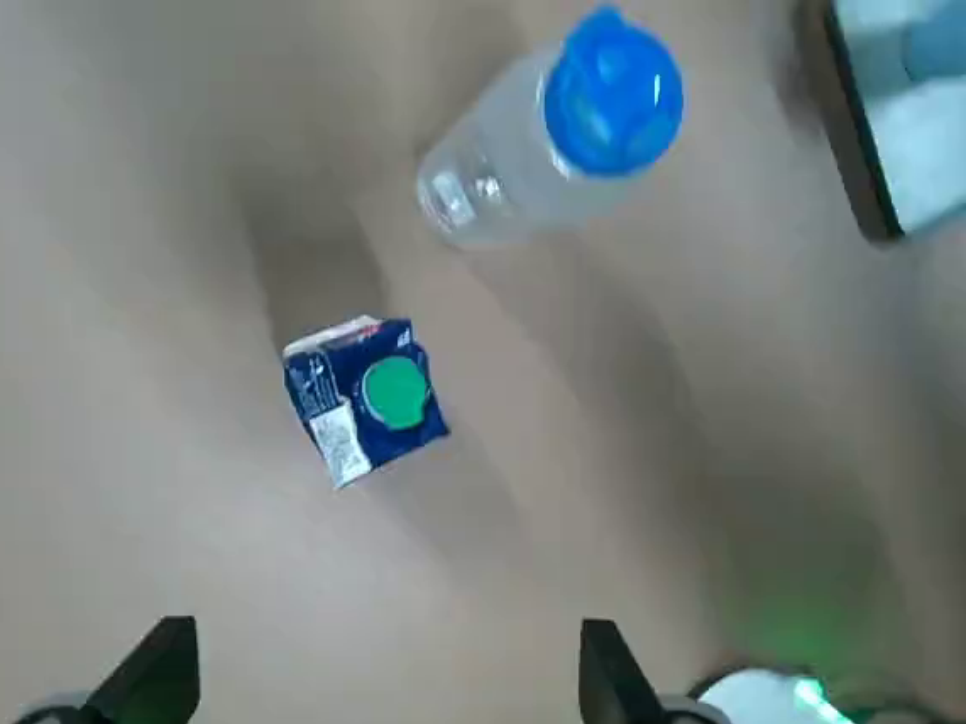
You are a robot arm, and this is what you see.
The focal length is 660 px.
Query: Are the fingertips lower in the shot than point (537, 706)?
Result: No.
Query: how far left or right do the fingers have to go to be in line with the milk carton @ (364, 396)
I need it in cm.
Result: Should be 2.7cm left.
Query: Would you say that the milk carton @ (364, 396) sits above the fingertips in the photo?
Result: Yes.
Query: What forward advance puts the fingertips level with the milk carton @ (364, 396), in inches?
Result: Close to 7.3in.
